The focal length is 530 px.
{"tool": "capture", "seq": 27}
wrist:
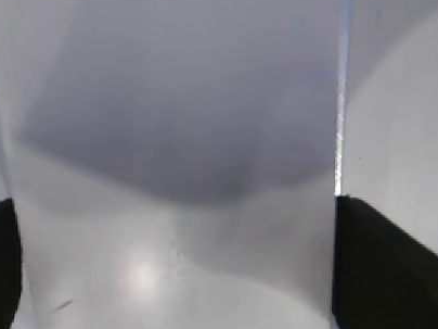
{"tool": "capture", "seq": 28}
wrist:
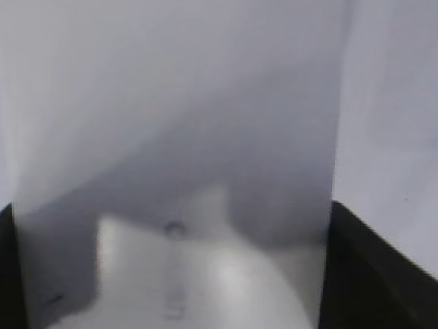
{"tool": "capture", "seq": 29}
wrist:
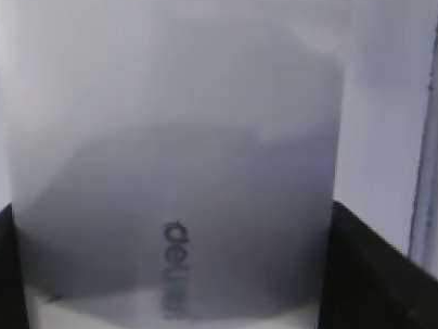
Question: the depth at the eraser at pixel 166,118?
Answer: 0.095 meters.

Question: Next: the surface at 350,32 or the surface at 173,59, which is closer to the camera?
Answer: The surface at 173,59.

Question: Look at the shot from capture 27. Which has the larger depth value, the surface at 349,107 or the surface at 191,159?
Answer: The surface at 349,107.

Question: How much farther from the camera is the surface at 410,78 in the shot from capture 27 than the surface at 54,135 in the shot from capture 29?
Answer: 0.050 meters.

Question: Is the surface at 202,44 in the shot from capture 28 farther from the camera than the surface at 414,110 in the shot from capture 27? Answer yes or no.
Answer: No.

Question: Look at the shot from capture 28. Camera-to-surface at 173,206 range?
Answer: 0.101 meters.

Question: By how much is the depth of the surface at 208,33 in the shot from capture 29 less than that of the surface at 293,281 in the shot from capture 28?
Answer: 0.021 meters.

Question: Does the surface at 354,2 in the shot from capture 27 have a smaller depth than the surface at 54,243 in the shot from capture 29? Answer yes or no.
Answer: No.

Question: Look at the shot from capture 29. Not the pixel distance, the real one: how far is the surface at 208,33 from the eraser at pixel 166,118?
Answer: 0.017 meters.

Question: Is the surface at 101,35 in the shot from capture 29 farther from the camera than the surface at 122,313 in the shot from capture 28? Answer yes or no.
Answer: No.

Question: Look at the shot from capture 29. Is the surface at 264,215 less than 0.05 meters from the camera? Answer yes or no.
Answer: No.

